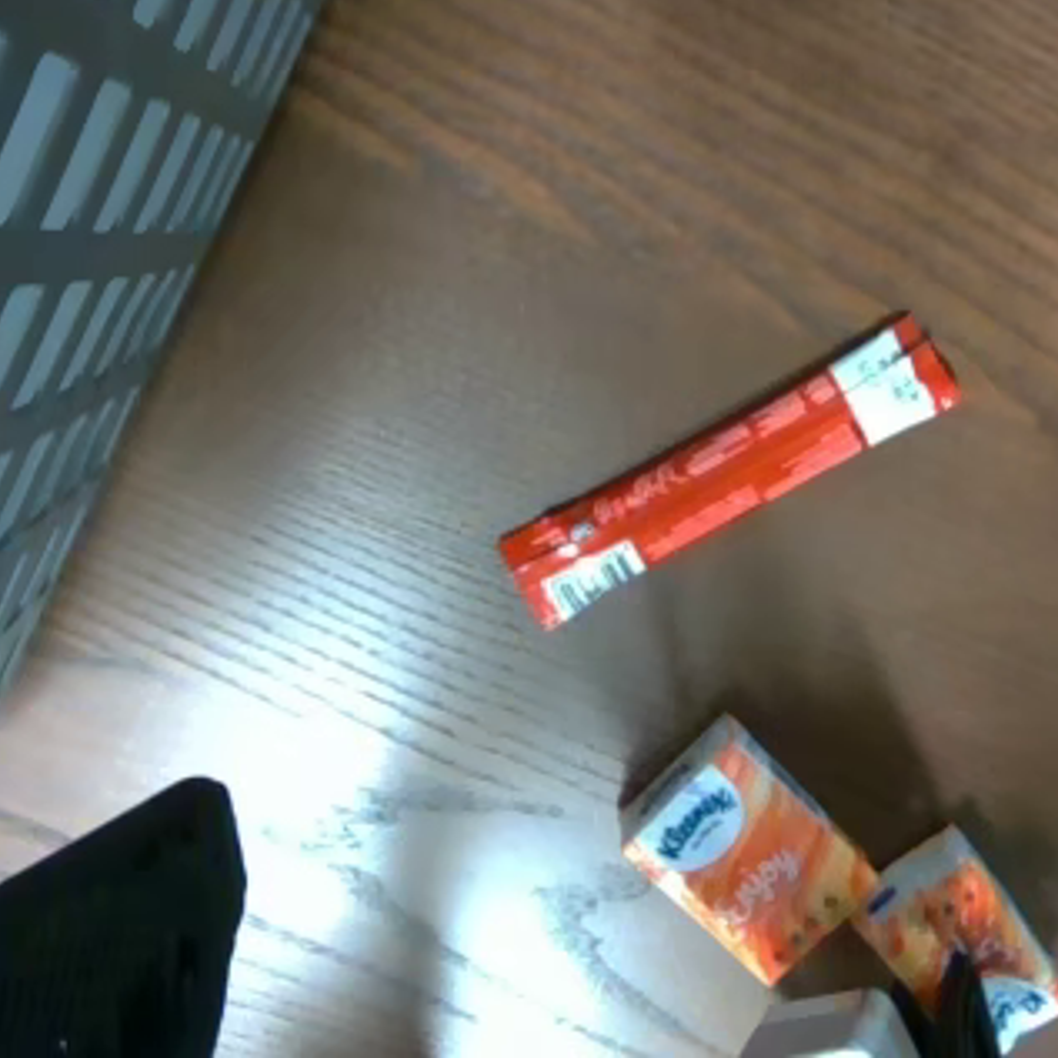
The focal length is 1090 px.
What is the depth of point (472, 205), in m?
0.343
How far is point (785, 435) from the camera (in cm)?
35.6
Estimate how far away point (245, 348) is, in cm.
34.3
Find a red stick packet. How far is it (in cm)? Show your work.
Location: (869, 392)
Edges: (521, 586), (939, 354)
Size in the image = √((939 − 521)² + (586 − 354)²) = 478 px
Physical size ≈ 15.7 cm
Distance = focal length × physical size / size in the image = 1090 × 15.7 / 478 = 35.8 cm
